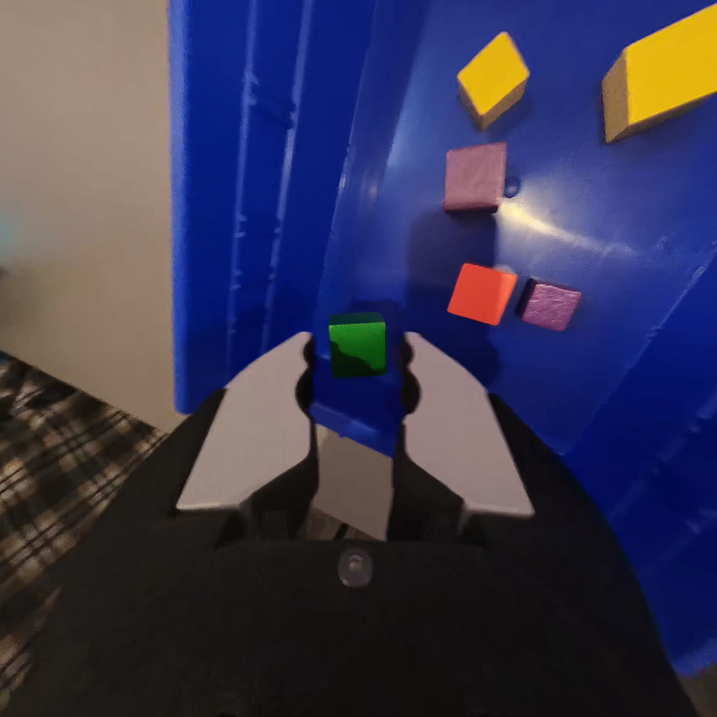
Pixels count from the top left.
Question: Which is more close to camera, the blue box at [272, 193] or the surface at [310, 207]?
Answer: The blue box at [272, 193]

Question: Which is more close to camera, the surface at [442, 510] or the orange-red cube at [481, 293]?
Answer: The surface at [442, 510]

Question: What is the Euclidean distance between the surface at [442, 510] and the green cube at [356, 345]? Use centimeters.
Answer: 7.8 cm

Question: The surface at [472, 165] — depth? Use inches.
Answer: 5.2 in

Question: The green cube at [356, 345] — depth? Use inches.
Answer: 5.1 in

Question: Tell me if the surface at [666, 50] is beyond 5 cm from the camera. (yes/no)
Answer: Yes

